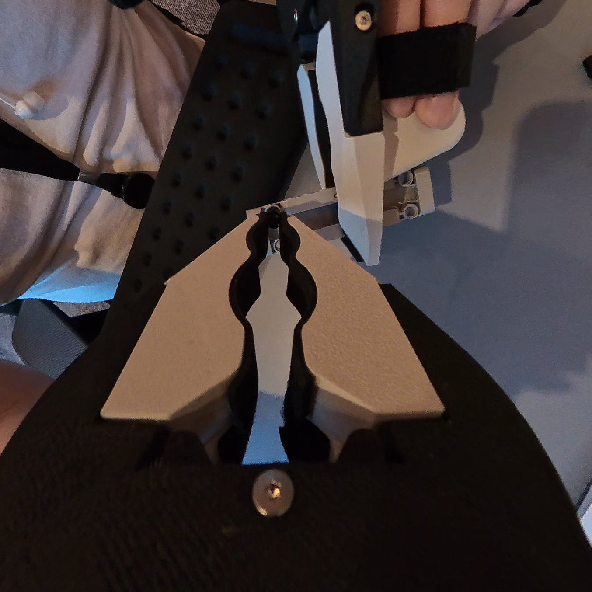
camera range to the black perforated panel at (222, 146) (centimetres): 22.5
point (399, 128) z-depth (centimetres): 14.0
point (459, 290) depth (from camera) (centimetres): 20.7
camera-to-beam assembly at (411, 193) distance (centimetres): 16.7
closer one (point (557, 379), point (194, 287)): point (194, 287)
camera range to point (552, 369) (centimetres): 19.6
point (558, 5) camera depth (centimetres): 17.1
point (32, 135) distance to camera (centimetres): 23.1
